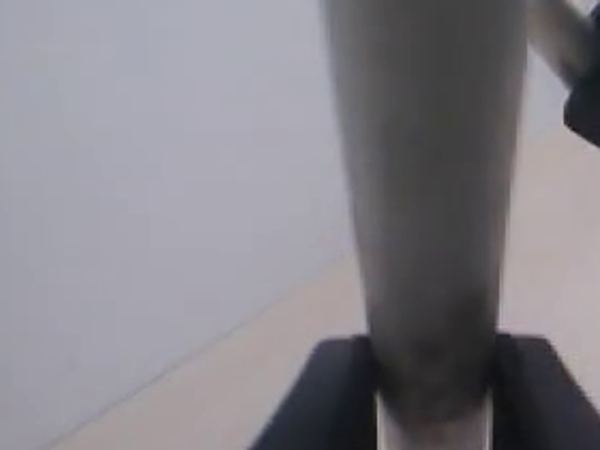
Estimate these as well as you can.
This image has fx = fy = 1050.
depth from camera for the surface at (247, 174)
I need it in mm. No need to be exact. 704 millimetres.
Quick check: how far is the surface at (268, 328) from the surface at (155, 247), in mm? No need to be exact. 111 millimetres.
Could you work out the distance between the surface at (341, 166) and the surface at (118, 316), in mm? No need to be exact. 195 millimetres.
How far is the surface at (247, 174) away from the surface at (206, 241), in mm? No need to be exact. 50 millimetres.
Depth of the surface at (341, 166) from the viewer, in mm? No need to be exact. 767 millimetres.
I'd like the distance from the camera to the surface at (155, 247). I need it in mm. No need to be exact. 673 millimetres.
